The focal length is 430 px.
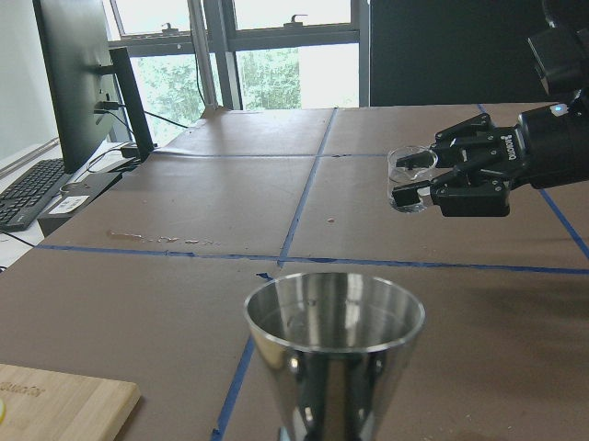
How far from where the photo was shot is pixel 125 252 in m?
0.640

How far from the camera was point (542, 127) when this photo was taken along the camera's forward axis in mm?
356

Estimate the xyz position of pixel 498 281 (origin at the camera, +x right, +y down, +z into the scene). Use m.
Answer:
(0.245, 0.071, 0.516)

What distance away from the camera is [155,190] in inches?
32.68

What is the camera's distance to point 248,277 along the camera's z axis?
1.845 feet

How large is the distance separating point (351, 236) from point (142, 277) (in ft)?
0.982

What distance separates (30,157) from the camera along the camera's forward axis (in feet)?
4.467

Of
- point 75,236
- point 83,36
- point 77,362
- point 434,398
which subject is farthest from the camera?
point 83,36

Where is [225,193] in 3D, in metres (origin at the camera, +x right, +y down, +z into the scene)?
(-0.129, -0.055, 0.800)

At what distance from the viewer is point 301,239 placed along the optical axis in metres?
0.636

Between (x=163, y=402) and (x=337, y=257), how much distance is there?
28.7 cm

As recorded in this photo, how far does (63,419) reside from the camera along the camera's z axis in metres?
0.368

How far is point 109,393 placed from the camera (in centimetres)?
38.9

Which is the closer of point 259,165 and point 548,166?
point 548,166

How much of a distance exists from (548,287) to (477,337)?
5.17 inches

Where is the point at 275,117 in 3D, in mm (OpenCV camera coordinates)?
(-56, -306, 1235)

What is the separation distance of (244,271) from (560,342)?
368mm

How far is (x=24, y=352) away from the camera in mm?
468

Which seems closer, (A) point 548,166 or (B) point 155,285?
(A) point 548,166

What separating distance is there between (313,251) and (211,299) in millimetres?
161

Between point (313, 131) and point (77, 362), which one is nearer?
point (77, 362)

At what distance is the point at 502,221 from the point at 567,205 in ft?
0.394

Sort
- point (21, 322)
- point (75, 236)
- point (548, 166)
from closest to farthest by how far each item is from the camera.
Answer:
point (548, 166) → point (21, 322) → point (75, 236)
